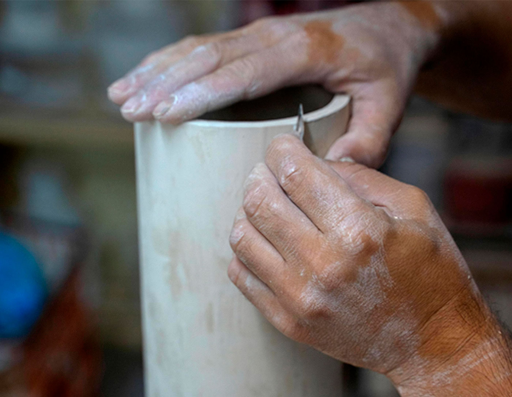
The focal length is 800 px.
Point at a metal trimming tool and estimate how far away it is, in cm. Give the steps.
Location: (300, 123)
Endpoints: (300, 139), (301, 103)
Apparent size = √((301 − 300)² + (139 − 103)²) = 36 px
Real size ≈ 1.8 cm
Distance from the camera = focal length × real size / apparent size = 800 × 1.8 / 36 = 40.0 cm
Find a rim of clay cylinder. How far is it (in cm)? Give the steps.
Location: (287, 121)
Endpoints: (164, 123), (347, 104)
Apparent size = √((347 − 164)² + (123 − 104)²) = 184 px
Real size ≈ 9.5 cm
Distance from the camera = focal length × real size / apparent size = 800 × 9.5 / 184 = 41.3 cm
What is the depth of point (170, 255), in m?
0.43
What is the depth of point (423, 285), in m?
0.37
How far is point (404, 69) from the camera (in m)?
0.48
